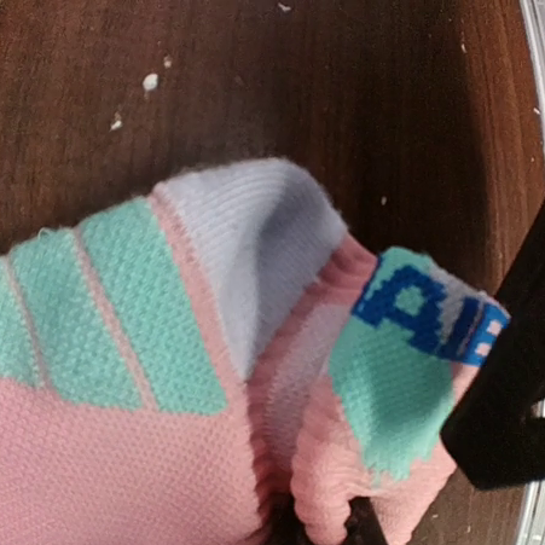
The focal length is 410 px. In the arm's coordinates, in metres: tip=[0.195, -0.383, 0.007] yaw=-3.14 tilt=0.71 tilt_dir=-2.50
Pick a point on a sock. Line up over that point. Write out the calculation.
Sock: at (169, 363)
Spot straight below the gripper: (310, 500)
Gap right in the image ≈ -0.037 m
Gap up in the image ≈ 0.042 m
Image right, in the arm's axes = (cos(yaw), sin(yaw)) = (cos(-3.14), sin(-3.14)) = (-1.000, -0.002)
Image up, in the arm's axes = (-sin(yaw), cos(yaw)) = (0.002, -1.000)
Move = gap right × image right + gap up × image up = -0.037 × (-1.000, -0.002) + 0.042 × (0.002, -1.000) = (0.037, -0.042) m
New position = tip + move = (0.195, -0.383) + (0.037, -0.042) = (0.232, -0.425) m
Length of the move = √(0.037² + (-0.042)²) = 0.056 m
Lined up already (within 0.02 m)? 0.056 ≥ 0.02, so no
